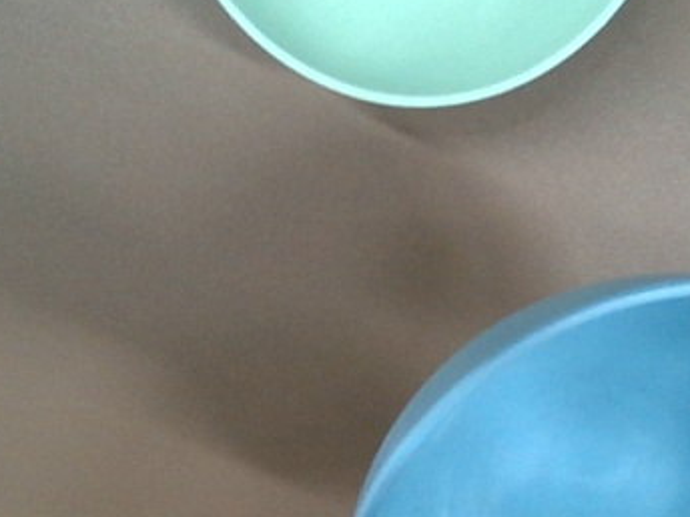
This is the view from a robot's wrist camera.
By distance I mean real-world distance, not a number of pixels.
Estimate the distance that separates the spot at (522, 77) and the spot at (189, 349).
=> 15.5 cm
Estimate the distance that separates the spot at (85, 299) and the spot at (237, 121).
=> 8.6 cm
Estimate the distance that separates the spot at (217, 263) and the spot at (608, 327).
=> 15.5 cm
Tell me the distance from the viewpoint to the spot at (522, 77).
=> 21.2 cm
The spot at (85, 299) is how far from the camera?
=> 28.9 cm
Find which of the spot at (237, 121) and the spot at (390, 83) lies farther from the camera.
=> the spot at (237, 121)
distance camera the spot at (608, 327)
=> 17.0 cm
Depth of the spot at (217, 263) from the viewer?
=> 28.4 cm
